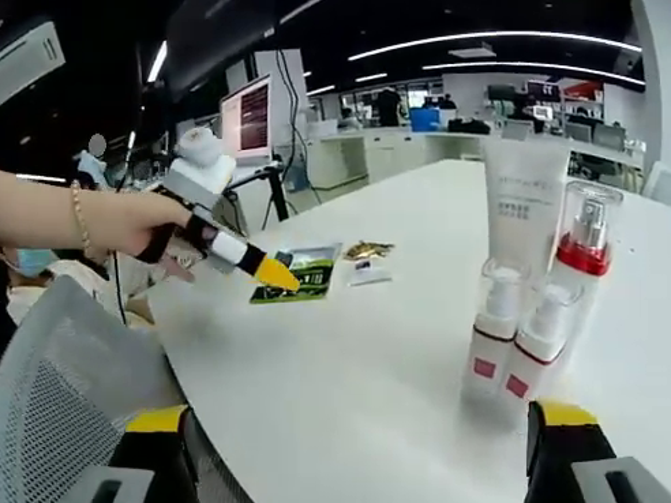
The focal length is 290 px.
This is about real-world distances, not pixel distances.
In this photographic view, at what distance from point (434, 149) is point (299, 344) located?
2700 millimetres

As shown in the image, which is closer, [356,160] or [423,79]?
[356,160]

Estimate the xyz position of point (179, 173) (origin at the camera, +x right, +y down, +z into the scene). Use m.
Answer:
(-0.157, -0.081, 0.253)

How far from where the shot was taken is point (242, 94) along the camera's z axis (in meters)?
0.73

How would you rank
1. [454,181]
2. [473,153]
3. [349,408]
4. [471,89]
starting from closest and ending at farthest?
[349,408] → [454,181] → [473,153] → [471,89]

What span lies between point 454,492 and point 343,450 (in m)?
0.09

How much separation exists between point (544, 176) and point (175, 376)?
404mm

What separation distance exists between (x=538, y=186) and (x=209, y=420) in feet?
1.07

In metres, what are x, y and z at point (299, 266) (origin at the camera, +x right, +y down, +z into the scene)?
(-0.057, 0.023, 0.451)

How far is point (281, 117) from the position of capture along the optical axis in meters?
4.08

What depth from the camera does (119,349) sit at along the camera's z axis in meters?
0.29

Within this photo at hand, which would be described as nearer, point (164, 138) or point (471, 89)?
point (164, 138)

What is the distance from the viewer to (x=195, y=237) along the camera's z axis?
0.27 meters

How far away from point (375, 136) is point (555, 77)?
432.4 cm

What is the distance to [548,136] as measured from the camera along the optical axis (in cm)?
230.3

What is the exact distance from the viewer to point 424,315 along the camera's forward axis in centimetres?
29.8

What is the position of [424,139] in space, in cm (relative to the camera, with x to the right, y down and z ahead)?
(80.5, -106.3, 246.5)

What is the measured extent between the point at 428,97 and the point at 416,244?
232.09 inches

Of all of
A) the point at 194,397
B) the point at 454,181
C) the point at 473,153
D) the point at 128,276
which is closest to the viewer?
the point at 194,397

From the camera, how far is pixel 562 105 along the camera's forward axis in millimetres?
3204

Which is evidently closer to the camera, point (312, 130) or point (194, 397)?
point (194, 397)

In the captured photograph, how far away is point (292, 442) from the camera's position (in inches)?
7.46

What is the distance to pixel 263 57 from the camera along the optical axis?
386.7 centimetres
